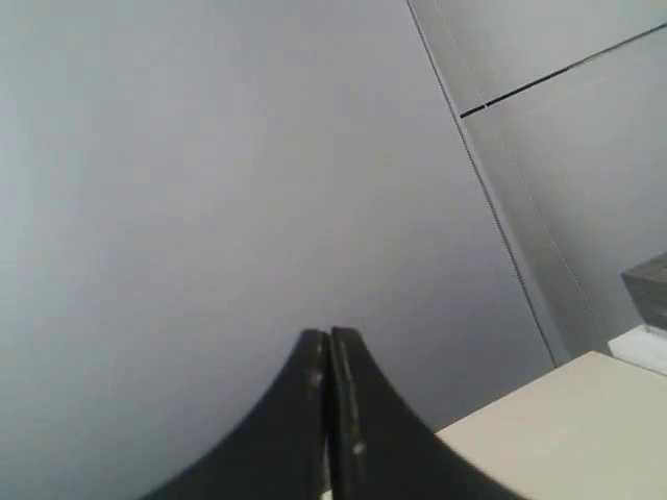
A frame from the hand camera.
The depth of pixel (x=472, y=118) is 37.5 inches.
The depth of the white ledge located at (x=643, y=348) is 24.8 inches.
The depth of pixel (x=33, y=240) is 31.8 inches.
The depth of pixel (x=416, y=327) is 36.4 inches.
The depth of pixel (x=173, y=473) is 33.3 inches.
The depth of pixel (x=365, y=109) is 35.2 inches.
